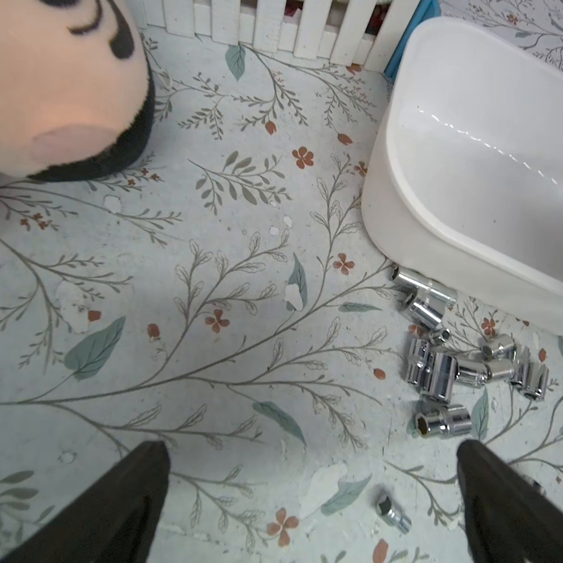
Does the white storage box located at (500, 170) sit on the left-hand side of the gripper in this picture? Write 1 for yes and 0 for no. 0
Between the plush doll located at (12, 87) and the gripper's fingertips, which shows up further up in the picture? the plush doll located at (12, 87)
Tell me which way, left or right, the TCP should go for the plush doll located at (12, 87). left
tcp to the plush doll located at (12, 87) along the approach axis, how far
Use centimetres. 5.9
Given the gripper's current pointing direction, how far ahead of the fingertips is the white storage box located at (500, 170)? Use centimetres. 20.9
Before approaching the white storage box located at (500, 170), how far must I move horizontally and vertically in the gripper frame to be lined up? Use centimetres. right by 15.1 / up by 4.5
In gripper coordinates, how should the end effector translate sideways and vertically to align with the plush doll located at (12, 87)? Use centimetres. left by 10.3 / up by 9.4
